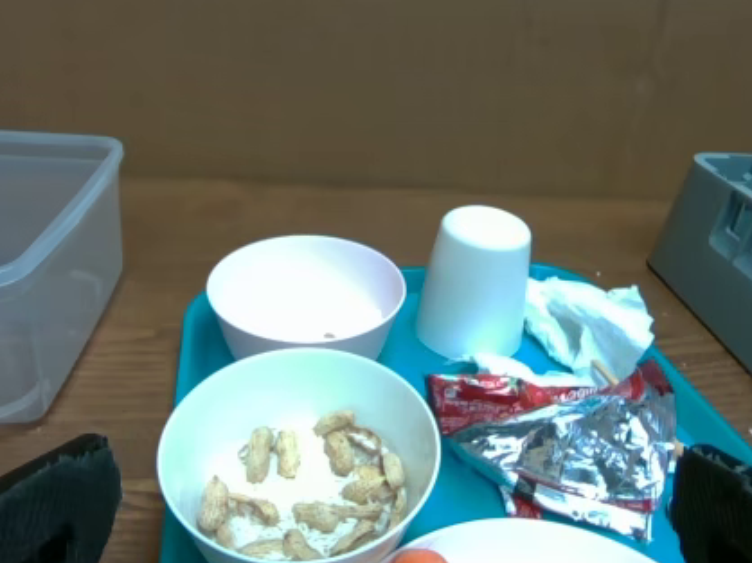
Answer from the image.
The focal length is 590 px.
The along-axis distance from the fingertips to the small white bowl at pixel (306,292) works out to 28.0cm.
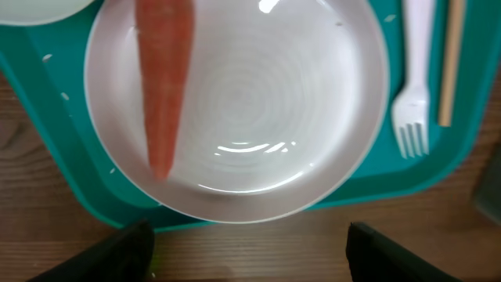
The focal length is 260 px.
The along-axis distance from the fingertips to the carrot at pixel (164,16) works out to 9.4cm.
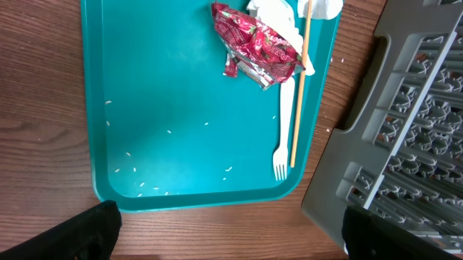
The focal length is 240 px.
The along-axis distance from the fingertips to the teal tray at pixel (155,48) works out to 21.0cm.
